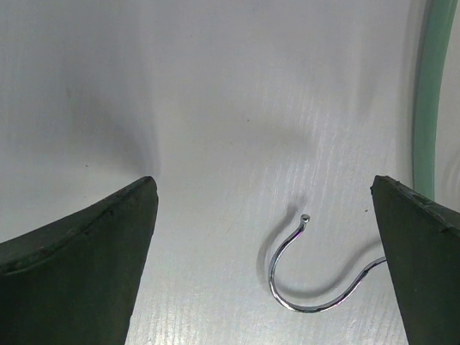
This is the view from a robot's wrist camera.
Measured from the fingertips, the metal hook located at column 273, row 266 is 5 cm away.
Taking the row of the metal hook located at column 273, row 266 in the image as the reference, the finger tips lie above it.
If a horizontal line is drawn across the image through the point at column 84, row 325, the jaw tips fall above it.
